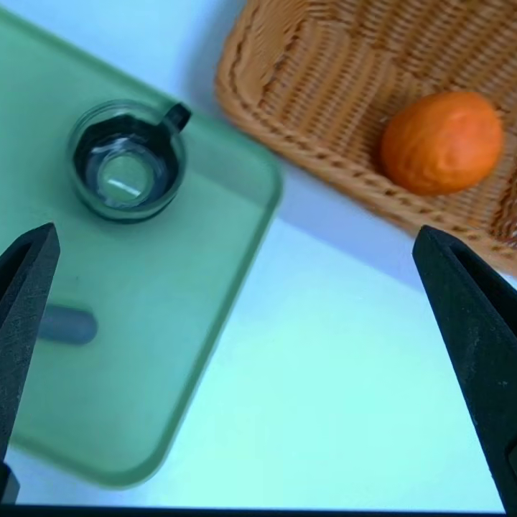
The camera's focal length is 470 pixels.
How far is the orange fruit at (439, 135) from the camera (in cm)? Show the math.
Actual size ≈ 6.9 cm
Opposite edges: (435, 93), (446, 194)
Apparent size = √((446 − 435)² + (194 − 93)²) = 102 px
Distance = focal length × actual size ÷ apparent size = 470 × 6.9 ÷ 102 = 31.8 cm
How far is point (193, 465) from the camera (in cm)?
32.3
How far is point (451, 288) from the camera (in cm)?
10.1
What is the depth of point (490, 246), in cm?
29.1
